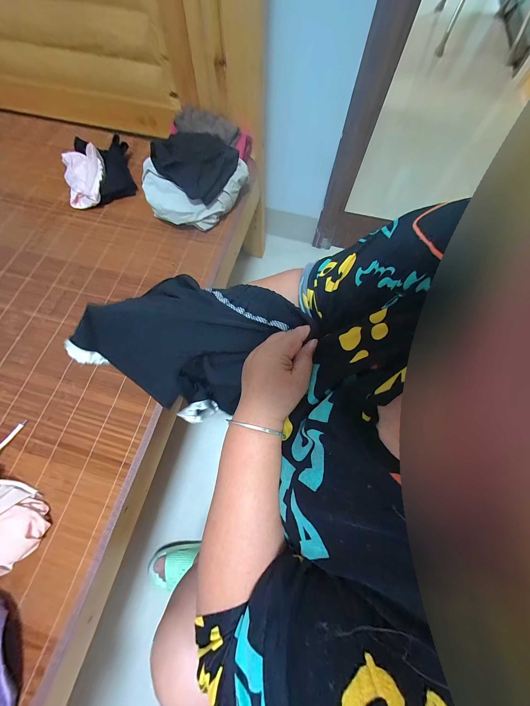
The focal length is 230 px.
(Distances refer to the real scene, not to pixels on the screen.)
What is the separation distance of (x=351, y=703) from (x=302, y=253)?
1.177 metres

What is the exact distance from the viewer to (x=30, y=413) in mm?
425

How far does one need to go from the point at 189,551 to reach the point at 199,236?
0.830 meters

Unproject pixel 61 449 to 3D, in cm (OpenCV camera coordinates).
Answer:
(-34.9, 16.7, 40.2)

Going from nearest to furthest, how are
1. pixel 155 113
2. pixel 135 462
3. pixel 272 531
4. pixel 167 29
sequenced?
pixel 272 531, pixel 135 462, pixel 167 29, pixel 155 113

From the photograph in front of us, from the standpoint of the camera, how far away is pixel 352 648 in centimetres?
12.4

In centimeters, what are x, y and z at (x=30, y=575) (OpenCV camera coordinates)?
(-34.3, 32.6, 34.2)

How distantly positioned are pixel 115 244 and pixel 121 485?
20.52 inches

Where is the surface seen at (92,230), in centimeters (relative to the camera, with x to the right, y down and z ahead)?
(-41.6, -29.6, 56.6)

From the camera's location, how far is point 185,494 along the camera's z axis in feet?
2.468

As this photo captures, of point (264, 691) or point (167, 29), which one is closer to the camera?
point (264, 691)

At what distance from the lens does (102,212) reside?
59.2 cm

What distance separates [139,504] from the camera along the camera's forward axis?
47.0cm

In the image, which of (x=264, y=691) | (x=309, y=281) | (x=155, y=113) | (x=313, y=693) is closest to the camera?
(x=313, y=693)

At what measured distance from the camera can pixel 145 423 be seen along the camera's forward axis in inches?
15.99

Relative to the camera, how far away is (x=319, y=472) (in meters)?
0.206

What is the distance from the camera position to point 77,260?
539 millimetres

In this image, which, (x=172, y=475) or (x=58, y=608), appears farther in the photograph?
(x=172, y=475)

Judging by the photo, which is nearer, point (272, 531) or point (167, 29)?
point (272, 531)

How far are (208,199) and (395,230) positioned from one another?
1.402ft

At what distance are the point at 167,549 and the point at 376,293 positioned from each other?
82.9cm

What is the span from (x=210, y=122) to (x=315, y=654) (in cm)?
82.0

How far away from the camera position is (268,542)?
212 millimetres
